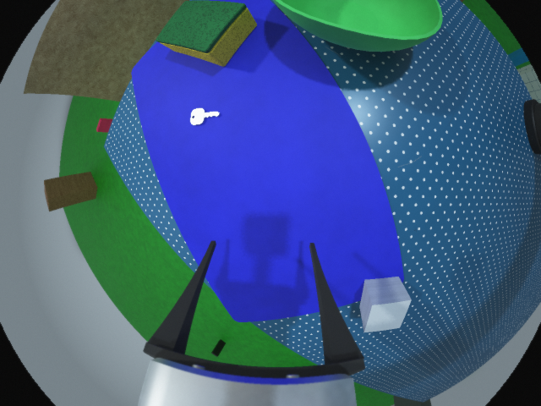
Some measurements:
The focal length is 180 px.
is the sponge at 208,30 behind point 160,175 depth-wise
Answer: Nope.
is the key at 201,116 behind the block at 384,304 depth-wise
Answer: Yep.
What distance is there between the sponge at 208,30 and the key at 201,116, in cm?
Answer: 9.7
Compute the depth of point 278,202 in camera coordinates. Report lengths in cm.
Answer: 17.7
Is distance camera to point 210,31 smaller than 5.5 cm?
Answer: Nope.
